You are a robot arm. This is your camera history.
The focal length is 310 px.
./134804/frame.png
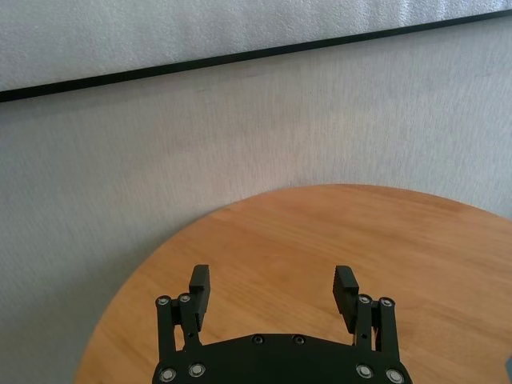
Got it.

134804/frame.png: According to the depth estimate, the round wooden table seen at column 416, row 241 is four hundred thirty-one millimetres from the camera.
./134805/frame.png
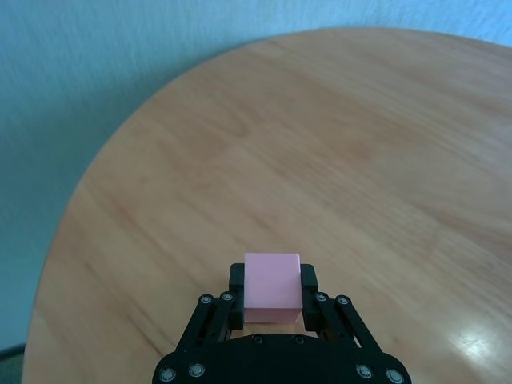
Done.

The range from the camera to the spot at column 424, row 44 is three hundred seventy-seven millimetres.
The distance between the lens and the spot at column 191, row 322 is one hundred thirty millimetres.
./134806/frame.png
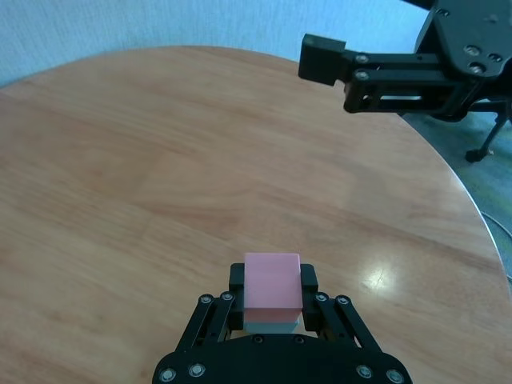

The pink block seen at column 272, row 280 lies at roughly one hundred fifty-nine millimetres from the camera.
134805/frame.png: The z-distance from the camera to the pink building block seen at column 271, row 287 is one hundred fifty-six millimetres.
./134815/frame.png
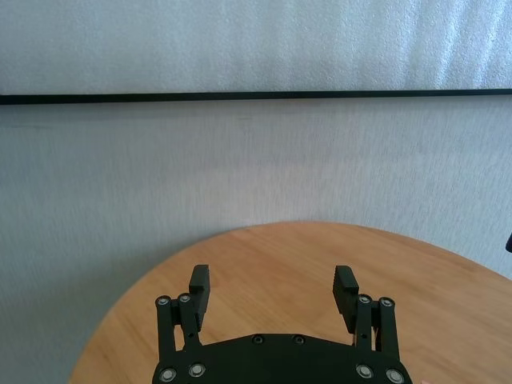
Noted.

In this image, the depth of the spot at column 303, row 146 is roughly five hundred sixty-nine millimetres.
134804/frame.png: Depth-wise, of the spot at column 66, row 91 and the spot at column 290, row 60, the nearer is the spot at column 66, row 91.
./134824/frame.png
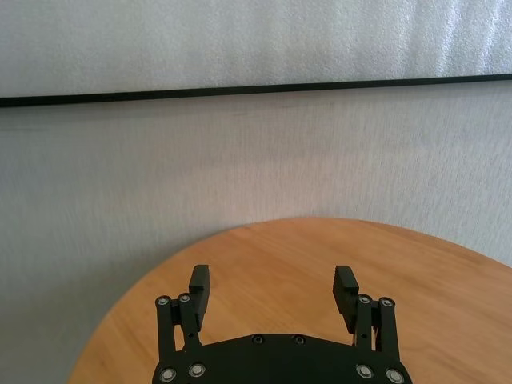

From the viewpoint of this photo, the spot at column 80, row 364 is three hundred twenty-seven millimetres away.
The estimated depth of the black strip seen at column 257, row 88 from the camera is four hundred seventy-one millimetres.
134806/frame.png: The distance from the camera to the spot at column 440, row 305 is two hundred fifty-two millimetres.
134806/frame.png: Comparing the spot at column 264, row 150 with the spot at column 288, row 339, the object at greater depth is the spot at column 264, row 150.
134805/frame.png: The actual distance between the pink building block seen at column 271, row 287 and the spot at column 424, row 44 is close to three hundred seventy-five millimetres.
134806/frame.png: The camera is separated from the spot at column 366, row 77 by one hundred twenty-one millimetres.
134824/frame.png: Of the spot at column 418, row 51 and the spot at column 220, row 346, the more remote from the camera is the spot at column 418, row 51.
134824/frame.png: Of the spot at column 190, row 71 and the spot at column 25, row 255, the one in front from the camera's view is the spot at column 190, row 71.
